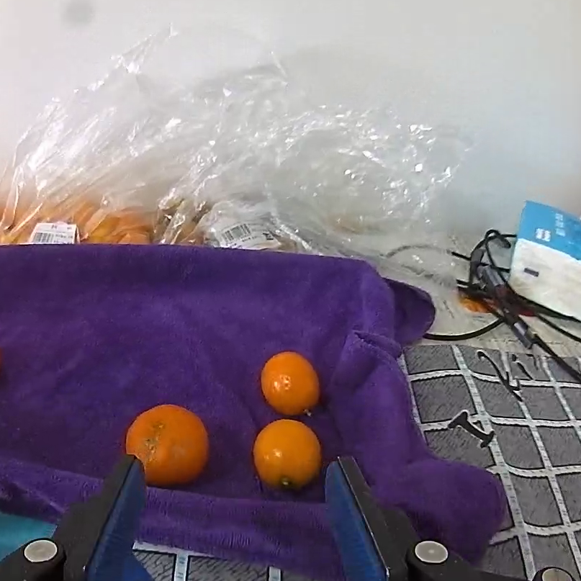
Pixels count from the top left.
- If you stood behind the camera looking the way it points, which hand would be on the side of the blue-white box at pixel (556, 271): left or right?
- Right
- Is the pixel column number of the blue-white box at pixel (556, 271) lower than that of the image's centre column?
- No
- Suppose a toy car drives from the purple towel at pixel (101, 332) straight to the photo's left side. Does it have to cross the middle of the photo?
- No
